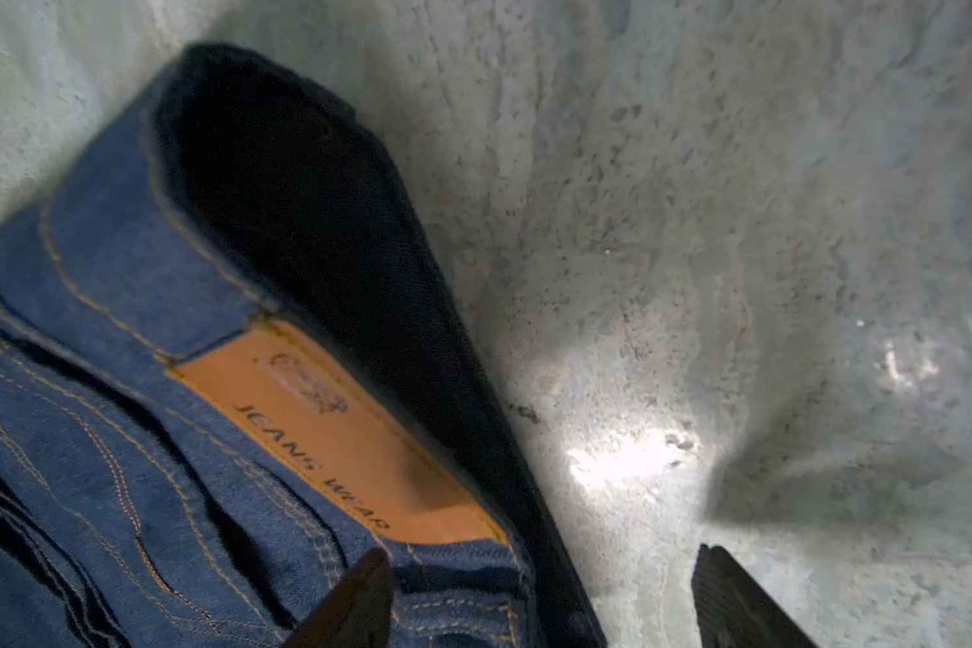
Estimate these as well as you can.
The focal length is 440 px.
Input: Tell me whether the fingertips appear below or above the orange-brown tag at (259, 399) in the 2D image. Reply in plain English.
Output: The fingertips appear below the orange-brown tag at (259, 399) in the 2D image.
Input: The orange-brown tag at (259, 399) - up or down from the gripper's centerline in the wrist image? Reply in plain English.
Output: It's up.
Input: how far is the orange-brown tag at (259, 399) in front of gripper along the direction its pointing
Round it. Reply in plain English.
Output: 1 centimeter along the approach axis.
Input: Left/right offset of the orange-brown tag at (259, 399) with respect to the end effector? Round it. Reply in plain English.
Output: 6 centimeters to the left, roughly.
